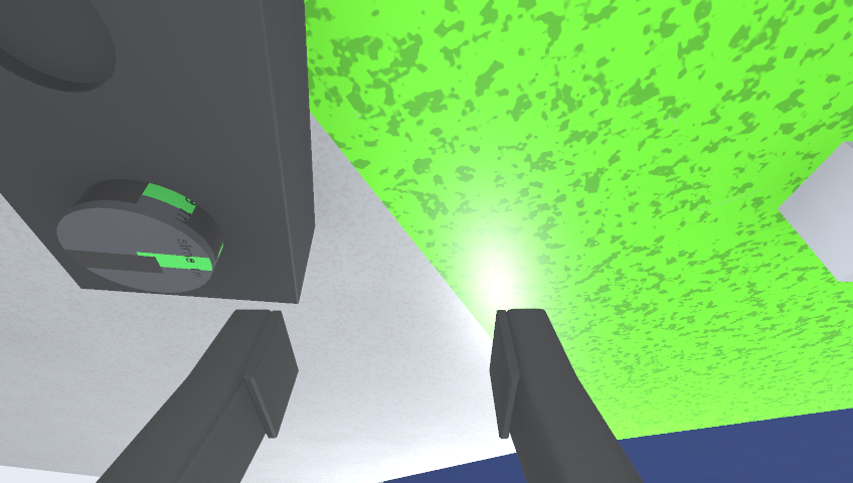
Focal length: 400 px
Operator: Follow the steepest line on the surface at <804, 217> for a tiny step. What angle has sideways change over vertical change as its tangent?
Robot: 0°
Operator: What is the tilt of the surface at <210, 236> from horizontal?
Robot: 90°
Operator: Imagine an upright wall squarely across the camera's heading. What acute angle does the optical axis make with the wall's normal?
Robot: 40°
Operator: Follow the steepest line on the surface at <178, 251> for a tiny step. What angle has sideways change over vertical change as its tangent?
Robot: 90°
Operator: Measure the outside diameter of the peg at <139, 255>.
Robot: 3.7 cm
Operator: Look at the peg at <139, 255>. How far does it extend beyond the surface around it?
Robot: 1.1 cm
